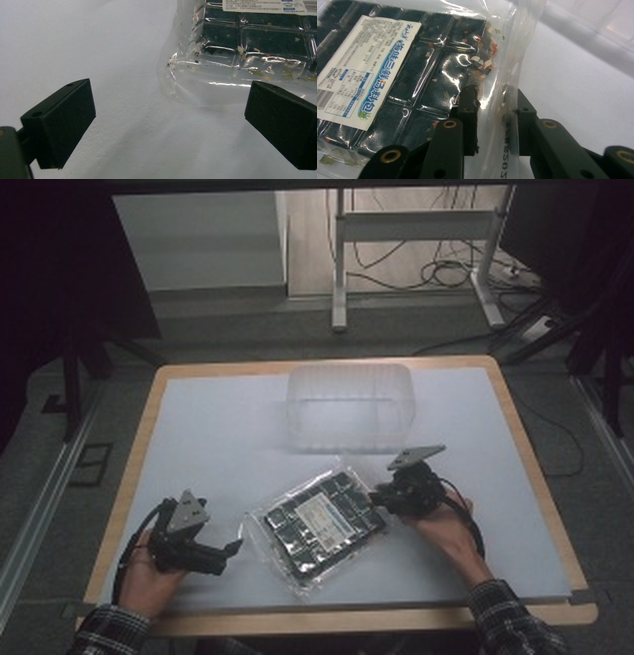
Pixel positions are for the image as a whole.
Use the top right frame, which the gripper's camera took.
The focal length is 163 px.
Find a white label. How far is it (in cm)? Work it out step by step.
Position in the image: (365, 67)
Opposite edges: (334, 121), (386, 18)
Apparent size = sqrt((386 - 334)^2 + (121 - 18)^2) = 115 px
Real size: about 9.4 cm
Depth = focal length * real size / apparent size = 163 * 9.4 / 115 = 13.3 cm
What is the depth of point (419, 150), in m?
0.062
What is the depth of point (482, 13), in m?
0.161
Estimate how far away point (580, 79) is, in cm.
12.4
